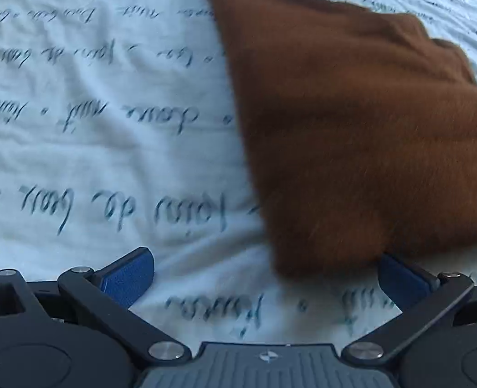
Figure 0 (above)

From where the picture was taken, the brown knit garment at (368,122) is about 0.16 meters away.
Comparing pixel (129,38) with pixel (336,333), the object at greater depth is pixel (129,38).
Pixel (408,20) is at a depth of 0.25 meters.
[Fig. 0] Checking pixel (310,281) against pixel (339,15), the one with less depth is pixel (310,281).
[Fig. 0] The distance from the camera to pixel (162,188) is 0.17 meters.
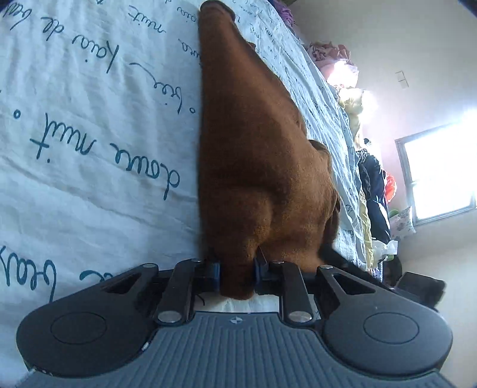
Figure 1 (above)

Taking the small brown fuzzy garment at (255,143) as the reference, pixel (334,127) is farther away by 0.43 meters.
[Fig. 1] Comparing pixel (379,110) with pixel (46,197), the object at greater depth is pixel (379,110).
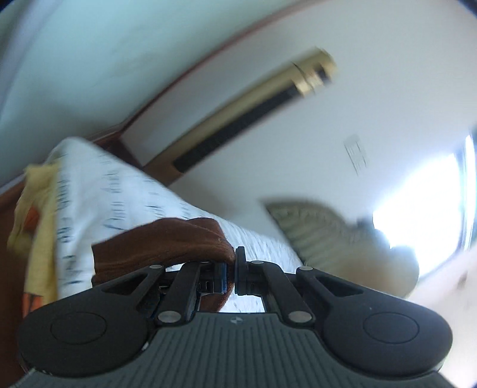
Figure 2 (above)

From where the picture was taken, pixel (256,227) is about 1.16 meters away.
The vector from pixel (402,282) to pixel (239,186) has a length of 1.47 meters.
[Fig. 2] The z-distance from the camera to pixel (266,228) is 1.16 meters.
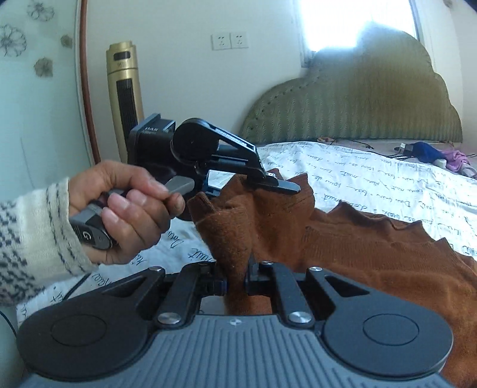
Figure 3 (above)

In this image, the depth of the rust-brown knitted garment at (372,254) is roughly 0.25 meters.
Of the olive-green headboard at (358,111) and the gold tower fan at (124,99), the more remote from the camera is the olive-green headboard.
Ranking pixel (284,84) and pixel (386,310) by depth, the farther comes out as pixel (284,84).
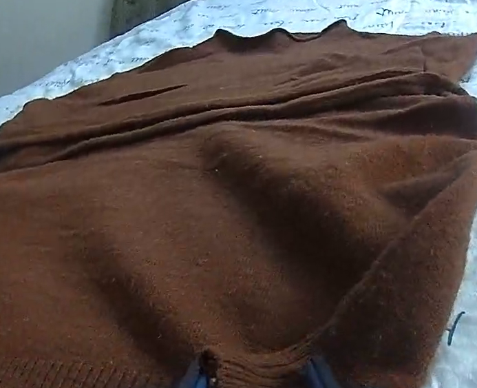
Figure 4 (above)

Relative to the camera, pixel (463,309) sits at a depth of 0.16 meters.
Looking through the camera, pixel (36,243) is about 0.27 meters away.
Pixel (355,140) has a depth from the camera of 0.28 meters.
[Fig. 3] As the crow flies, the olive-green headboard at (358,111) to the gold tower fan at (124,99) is 1.15 meters.
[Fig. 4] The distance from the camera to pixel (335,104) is 0.35 meters.
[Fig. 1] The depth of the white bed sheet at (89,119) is 0.09 meters.
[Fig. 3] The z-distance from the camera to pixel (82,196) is 0.15 meters.
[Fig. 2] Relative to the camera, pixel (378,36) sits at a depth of 0.65 meters.
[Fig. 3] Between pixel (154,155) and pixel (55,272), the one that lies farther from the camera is pixel (154,155).
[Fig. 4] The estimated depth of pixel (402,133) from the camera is 0.29 meters.
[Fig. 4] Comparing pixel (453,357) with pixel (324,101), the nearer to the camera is pixel (453,357).
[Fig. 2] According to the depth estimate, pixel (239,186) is 1.06 meters from the camera.
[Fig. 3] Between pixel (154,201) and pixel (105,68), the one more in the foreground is pixel (154,201).
